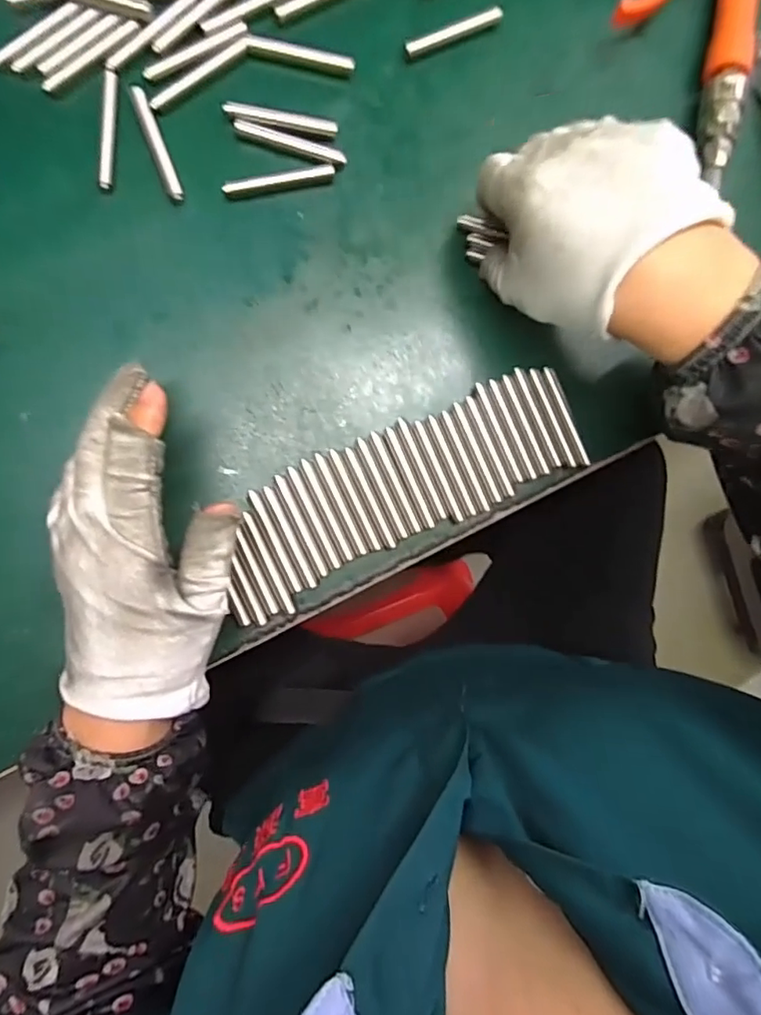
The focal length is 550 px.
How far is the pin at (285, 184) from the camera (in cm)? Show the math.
Edge pixels: (222, 194), (336, 171)
Physical size ~ 6.2 cm
Size in the image = sqrt((336 - 222)**2 + (194 - 171)**2) = 116 px
Depth = focal length * physical size / size in the image = 550 * 6.2 / 116 = 29.4 cm
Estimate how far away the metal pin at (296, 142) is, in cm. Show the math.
Edge pixels: (233, 126), (346, 162)
Physical size ~ 6.3 cm
Size in the image = sqrt((346 - 233)**2 + (162 - 126)**2) = 119 px
Depth = focal length * physical size / size in the image = 550 * 6.3 / 119 = 29.1 cm
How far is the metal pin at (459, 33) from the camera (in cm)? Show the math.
Edge pixels: (404, 53), (503, 13)
Physical size ~ 5.8 cm
Size in the image = sqrt((503 - 404)**2 + (53 - 13)**2) = 107 px
Depth = focal length * physical size / size in the image = 550 * 5.8 / 107 = 29.8 cm
